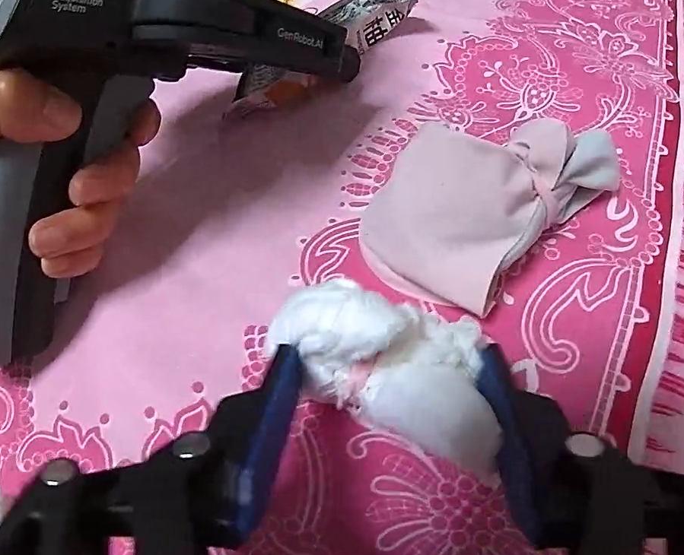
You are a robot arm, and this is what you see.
1. camera-to-point (477, 230) minus camera-to-point (446, 403)?
Point (477, 230) is 33 mm farther back.
2. camera-to-point (317, 416) minus camera-to-point (487, 517)?
Point (317, 416) is 26 mm farther back.
3. camera-to-point (666, 0) minus camera-to-point (528, 157)?
Point (666, 0) is 114 mm farther back.
4. Point (477, 230) from point (666, 0), distance?
It's about 315 mm.
